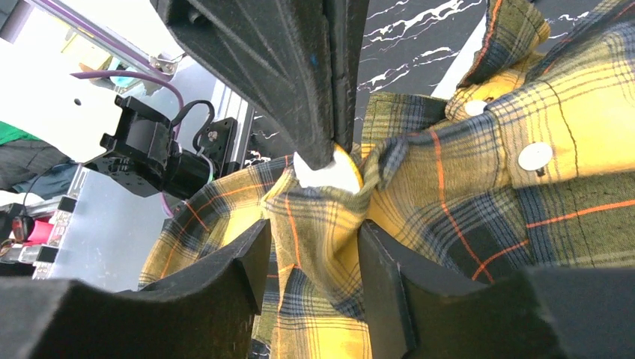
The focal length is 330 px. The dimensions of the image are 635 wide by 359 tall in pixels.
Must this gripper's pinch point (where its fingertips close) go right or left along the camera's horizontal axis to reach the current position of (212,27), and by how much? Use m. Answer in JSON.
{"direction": "left", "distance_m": 0.032}

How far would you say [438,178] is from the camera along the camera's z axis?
0.502 feet

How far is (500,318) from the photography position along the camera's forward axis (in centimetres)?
4.1

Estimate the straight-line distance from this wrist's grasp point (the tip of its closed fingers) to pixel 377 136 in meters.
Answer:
0.059

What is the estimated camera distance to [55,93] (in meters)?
0.281

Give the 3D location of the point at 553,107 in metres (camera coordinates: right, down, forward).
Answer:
(0.103, -0.033, 0.140)

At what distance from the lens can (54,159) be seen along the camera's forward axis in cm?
82.6

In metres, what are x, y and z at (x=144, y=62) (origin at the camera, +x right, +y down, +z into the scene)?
(-0.344, -0.240, 0.640)

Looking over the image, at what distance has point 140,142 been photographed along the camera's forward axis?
0.334 metres

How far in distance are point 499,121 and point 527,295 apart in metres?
0.131

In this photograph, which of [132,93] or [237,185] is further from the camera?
[132,93]

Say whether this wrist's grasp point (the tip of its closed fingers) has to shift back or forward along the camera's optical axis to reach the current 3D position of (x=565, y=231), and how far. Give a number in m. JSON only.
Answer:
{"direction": "forward", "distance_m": 0.022}

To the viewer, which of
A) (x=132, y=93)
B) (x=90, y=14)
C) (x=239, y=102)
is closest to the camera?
(x=239, y=102)

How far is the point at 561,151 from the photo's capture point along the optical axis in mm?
142

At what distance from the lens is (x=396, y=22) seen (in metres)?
0.355

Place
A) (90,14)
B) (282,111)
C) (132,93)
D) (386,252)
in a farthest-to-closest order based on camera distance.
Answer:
1. (132,93)
2. (90,14)
3. (282,111)
4. (386,252)

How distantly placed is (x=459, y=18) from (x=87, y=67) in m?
0.877

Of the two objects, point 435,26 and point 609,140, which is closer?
point 609,140

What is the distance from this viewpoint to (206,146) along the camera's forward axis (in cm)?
47.2

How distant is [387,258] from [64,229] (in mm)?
816

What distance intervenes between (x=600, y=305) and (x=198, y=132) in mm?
503

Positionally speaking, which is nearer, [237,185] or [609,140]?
[609,140]

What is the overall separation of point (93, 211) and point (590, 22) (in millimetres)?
759

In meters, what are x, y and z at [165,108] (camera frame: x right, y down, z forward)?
(-0.289, -0.141, 0.614)

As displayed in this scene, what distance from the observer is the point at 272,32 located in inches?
4.05

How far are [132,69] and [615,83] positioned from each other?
0.754m

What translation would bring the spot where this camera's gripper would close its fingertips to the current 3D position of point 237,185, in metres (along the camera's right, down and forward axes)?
(-0.085, -0.014, 0.226)
